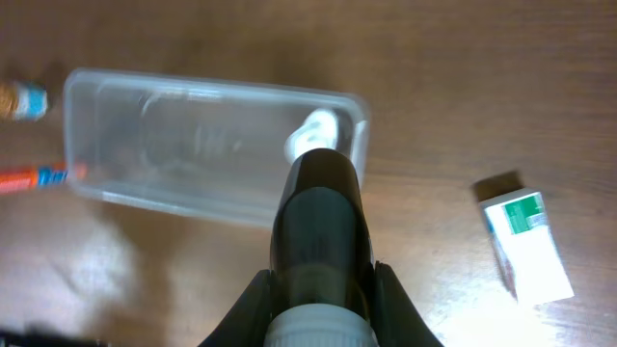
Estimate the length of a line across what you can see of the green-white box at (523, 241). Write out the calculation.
True span ≈ 12.4 cm
Endpoints: (508, 193), (543, 302)
Apparent span = √((543 − 508)² + (302 − 193)²) = 114 px
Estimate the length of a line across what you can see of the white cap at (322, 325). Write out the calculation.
True span ≈ 2.4 cm
Endpoints: (270, 325), (369, 325)
Apparent span = 369 − 270 = 99 px
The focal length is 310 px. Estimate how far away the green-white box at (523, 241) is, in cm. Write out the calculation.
Depth = focal length × true span ÷ apparent span = 310 × 12.4 ÷ 114 = 33.7 cm
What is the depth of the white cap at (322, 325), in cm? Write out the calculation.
Depth = focal length × true span ÷ apparent span = 310 × 2.4 ÷ 99 = 7.5 cm
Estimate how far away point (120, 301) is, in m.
0.49
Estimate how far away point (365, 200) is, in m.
0.39
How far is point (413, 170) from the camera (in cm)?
36.9
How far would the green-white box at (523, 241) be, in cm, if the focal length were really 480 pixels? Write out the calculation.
Depth = focal length × true span ÷ apparent span = 480 × 12.4 ÷ 114 = 52.2 cm
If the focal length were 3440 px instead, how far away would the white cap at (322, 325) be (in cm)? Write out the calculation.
Depth = focal length × true span ÷ apparent span = 3440 × 2.4 ÷ 99 = 83.4 cm
